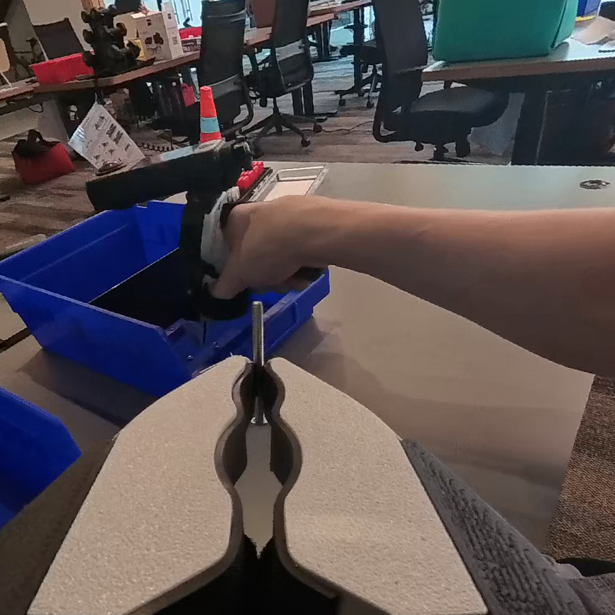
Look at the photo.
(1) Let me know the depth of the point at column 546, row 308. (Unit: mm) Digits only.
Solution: 301
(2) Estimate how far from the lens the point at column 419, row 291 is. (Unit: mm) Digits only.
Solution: 341
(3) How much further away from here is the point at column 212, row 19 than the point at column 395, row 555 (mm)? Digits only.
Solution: 2782
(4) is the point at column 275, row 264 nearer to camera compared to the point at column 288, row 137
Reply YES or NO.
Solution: YES.
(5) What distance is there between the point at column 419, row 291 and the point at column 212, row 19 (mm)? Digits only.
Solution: 2983
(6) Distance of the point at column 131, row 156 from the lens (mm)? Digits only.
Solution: 2969
